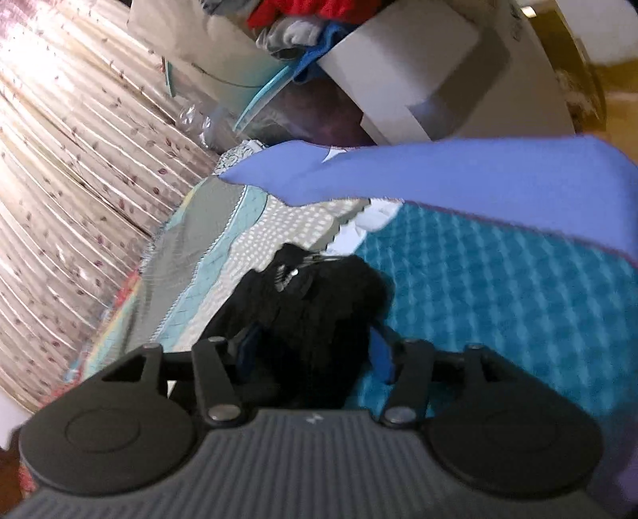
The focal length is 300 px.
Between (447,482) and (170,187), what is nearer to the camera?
(447,482)

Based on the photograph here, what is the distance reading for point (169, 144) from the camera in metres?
1.084

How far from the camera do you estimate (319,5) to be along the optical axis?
0.219m

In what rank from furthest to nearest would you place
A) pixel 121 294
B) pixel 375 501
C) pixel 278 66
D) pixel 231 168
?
1. pixel 121 294
2. pixel 231 168
3. pixel 278 66
4. pixel 375 501

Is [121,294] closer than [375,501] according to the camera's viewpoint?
No

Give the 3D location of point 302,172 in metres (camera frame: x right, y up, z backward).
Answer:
(-0.019, 0.108, -0.351)

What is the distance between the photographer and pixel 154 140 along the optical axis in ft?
3.452

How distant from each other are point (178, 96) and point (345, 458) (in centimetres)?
131.1

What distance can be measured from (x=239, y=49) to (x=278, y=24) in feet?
0.379

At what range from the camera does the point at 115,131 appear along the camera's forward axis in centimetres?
96.9

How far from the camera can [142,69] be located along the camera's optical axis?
925 mm

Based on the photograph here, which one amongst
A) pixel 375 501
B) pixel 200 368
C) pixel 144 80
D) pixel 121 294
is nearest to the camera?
pixel 375 501

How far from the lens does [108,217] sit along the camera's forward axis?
105.9cm

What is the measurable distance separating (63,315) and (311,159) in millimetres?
1437

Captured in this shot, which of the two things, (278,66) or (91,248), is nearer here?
(278,66)

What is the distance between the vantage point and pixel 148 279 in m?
0.563

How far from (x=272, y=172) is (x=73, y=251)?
1200 millimetres

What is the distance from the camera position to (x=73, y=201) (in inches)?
38.02

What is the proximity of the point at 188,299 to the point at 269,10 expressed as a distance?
429mm

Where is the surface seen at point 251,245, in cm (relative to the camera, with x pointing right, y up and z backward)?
(-7.5, 1.8, -33.1)

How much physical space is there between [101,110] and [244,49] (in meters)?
1.053

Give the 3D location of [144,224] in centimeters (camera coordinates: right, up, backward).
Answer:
(-75.7, 15.8, -114.1)

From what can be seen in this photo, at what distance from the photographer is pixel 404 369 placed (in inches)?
2.97
